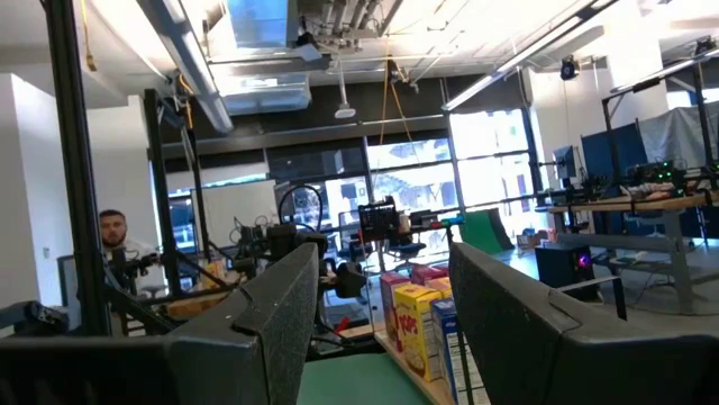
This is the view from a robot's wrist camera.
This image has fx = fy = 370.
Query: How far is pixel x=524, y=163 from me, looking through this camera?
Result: ~497.5 cm
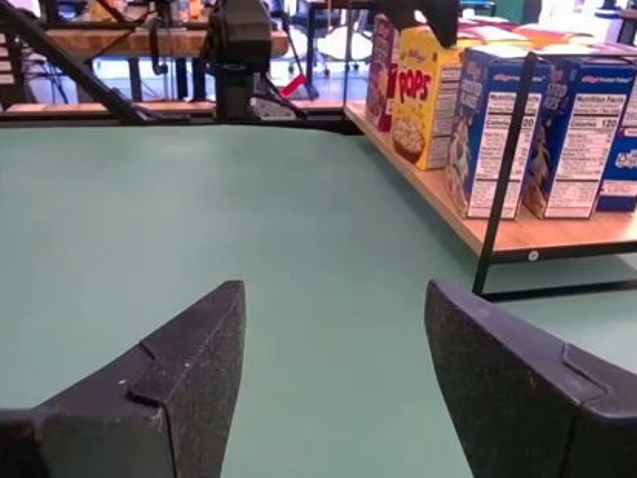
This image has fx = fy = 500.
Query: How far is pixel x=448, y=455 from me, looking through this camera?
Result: ~26.4 cm
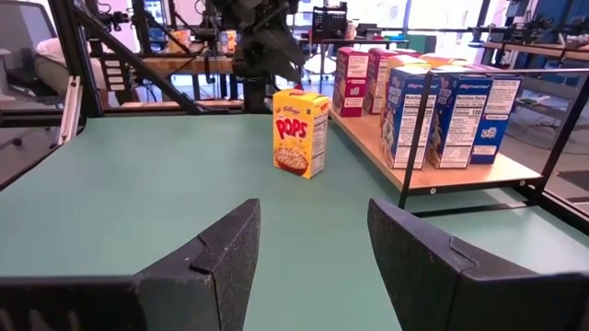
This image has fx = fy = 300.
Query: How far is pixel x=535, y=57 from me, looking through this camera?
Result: ~326.8 cm
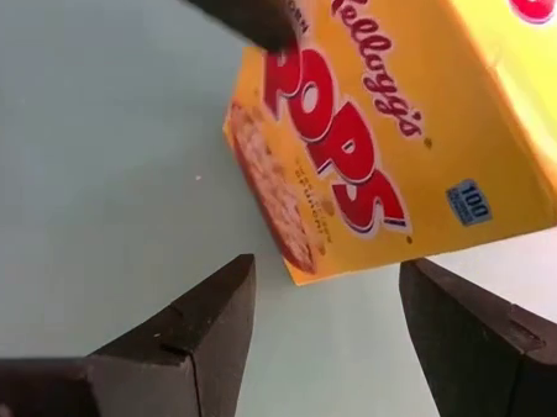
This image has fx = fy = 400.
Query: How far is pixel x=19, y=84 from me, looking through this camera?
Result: ~15.8 cm
